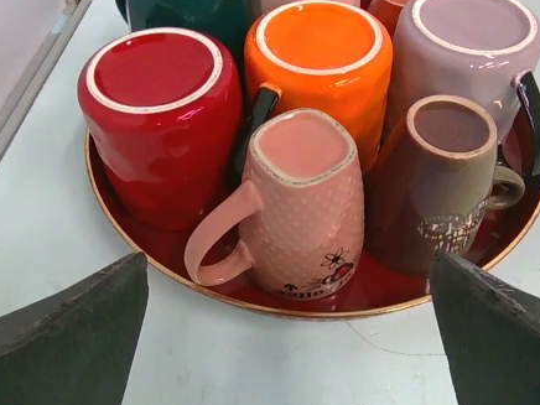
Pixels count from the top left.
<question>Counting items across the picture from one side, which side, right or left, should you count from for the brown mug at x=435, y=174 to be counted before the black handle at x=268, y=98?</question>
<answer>right</answer>
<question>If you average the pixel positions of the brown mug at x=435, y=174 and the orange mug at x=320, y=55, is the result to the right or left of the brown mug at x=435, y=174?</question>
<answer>left</answer>
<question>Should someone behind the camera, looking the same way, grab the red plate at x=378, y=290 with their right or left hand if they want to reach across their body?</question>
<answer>left</answer>
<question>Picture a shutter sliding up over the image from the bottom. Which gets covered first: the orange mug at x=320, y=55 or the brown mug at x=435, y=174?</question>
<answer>the brown mug</answer>
